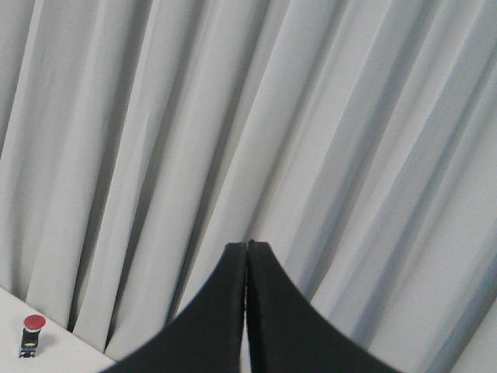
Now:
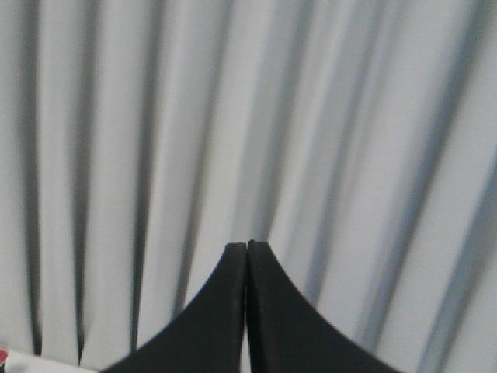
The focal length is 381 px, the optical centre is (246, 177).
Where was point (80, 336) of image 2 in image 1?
[112, 324]
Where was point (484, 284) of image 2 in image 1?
out of view
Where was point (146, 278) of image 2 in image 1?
[188, 285]
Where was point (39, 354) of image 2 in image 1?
[70, 332]
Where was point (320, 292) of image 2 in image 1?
hidden
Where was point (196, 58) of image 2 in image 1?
[287, 84]
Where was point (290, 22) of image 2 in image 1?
[390, 65]
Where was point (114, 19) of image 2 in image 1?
[219, 33]
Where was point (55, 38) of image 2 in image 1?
[161, 41]
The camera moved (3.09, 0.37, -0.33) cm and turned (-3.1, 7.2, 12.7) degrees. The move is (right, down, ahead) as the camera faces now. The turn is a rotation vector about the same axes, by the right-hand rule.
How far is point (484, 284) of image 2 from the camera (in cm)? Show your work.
Match in image 1: out of view, so can't triangulate
Estimated depth ≈ 62.7 cm
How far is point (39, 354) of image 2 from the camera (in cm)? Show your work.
Match in image 1: (70, 332)
Lens distortion: small
Without the rotation = (70, 332) rotated by (3.1, -7.2, -12.7) degrees = (52, 359)
Parallax in x = 52 − 39 = 13 px
Pixels from centre = 52 − 246 = -194 px
Depth = (focal length × move right − pixels from centre × move ahead) ÷ parallax = (381 × 3.09 − (-194) × (-0.33)) ÷ 13 = (1177.29 − 64.02) ÷ 13 = 1113.27 ÷ 13 = 85.6 cm
